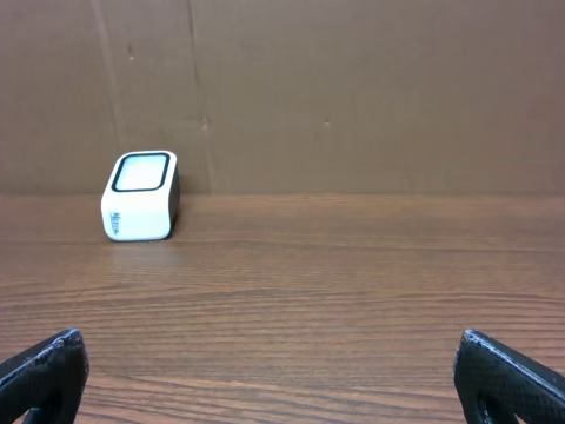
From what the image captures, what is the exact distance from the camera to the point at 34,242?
51.1cm

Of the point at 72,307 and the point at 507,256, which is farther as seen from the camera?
the point at 507,256

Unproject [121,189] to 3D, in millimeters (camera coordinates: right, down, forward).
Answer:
(-214, -31, 500)

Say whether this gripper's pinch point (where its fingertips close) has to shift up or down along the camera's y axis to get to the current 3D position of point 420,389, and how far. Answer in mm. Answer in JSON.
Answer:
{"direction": "down", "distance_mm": 100}

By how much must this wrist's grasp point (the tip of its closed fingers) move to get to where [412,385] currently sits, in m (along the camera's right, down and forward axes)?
(0.103, 0.099, 0.201)

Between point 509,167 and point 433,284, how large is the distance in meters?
0.297

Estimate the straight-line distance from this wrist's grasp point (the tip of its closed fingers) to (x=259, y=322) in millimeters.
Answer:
278

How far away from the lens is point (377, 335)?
34.4 centimetres

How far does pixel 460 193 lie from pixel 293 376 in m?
0.439

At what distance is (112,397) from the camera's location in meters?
0.291

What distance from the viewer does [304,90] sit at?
0.563 metres

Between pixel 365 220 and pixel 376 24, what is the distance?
26.7cm

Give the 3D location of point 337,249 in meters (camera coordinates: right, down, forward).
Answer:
(0.067, 0.046, 0.474)

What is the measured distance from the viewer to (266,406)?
28.2 cm

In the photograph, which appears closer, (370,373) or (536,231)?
(370,373)

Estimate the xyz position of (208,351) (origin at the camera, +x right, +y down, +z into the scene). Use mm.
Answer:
(-64, 122, 331)

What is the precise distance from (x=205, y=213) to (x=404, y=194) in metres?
0.314

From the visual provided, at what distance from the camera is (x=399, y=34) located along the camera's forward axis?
20.51 inches

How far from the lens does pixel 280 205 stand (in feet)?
1.945

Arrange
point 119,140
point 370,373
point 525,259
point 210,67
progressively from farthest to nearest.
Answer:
point 119,140
point 210,67
point 525,259
point 370,373

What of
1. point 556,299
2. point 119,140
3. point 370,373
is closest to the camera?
point 370,373

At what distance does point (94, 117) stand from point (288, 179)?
332 mm

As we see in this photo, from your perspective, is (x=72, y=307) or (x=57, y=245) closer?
(x=72, y=307)

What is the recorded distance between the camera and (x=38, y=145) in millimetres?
637

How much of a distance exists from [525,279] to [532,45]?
32.0 cm

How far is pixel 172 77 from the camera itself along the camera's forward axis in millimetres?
570

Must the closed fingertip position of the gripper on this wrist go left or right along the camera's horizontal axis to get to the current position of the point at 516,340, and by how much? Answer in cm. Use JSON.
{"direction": "right", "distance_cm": 20.5}
